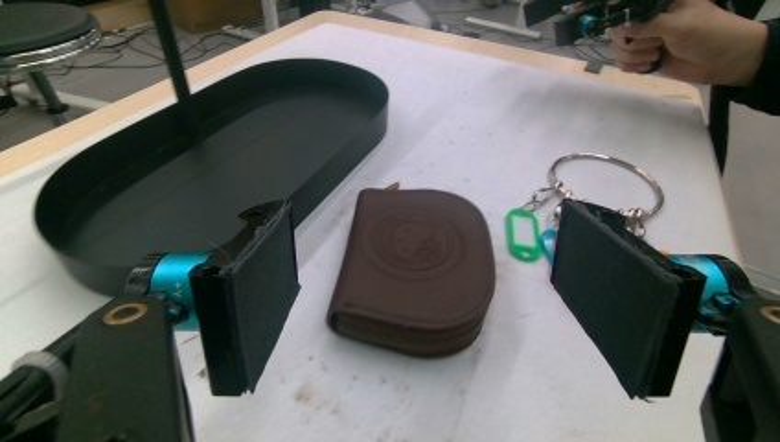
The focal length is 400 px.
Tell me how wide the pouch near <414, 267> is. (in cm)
8.2
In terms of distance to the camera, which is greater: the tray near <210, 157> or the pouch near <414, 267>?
tray
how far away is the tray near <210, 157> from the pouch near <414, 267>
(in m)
0.210
